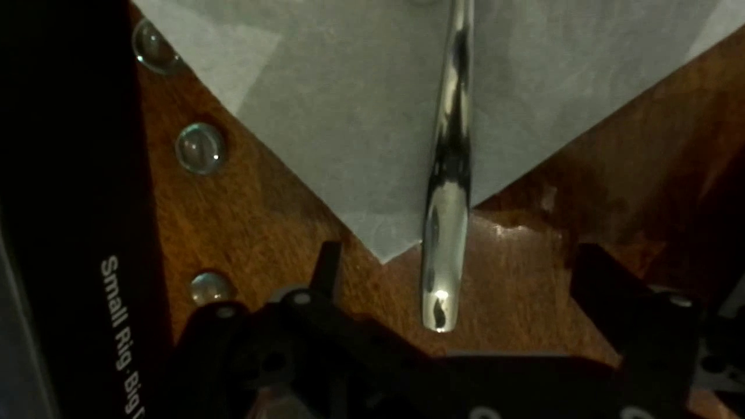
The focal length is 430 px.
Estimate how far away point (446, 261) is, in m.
0.150
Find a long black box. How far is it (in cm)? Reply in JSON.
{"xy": [70, 203], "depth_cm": 12.6}
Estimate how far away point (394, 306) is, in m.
0.181
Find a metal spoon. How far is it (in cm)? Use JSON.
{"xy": [446, 249], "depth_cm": 14.9}
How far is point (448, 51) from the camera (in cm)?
13.7
